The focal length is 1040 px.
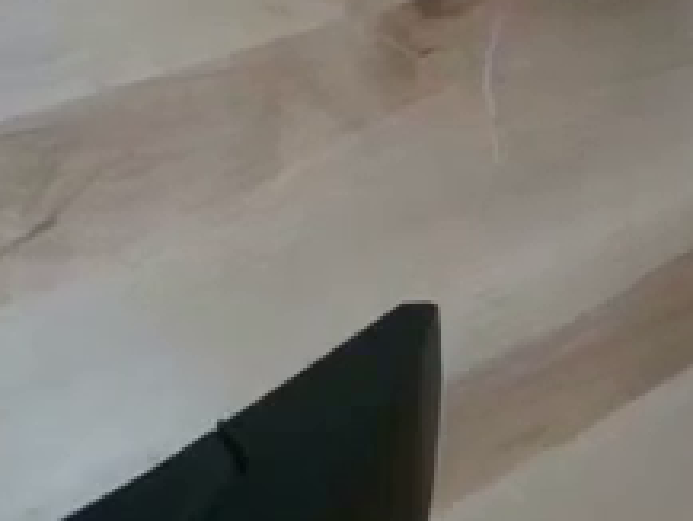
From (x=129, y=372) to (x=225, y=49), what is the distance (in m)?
0.090

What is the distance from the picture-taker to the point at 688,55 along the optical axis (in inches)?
12.59

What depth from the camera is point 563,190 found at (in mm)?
293

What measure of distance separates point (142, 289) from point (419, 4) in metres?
0.116

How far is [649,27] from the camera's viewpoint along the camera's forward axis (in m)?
0.321

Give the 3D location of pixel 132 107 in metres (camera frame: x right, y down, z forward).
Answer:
(-0.053, -0.039, 0.275)

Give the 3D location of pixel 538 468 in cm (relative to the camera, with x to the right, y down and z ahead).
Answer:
(4.9, 5.2, 26.2)

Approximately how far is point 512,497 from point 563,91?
4.77 inches

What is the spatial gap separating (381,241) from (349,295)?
0.058 feet

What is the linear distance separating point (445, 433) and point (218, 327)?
0.199 ft

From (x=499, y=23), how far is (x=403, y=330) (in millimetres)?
227

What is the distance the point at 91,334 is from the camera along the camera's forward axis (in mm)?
253

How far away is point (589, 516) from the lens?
26.1cm

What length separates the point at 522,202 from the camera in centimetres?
28.8

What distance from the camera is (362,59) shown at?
0.294m

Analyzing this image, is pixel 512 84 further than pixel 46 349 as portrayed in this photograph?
Yes

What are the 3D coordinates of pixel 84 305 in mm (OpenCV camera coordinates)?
(-59, 10, 255)

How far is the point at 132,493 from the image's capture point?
2.79 inches

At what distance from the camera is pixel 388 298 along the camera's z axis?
10.64 inches
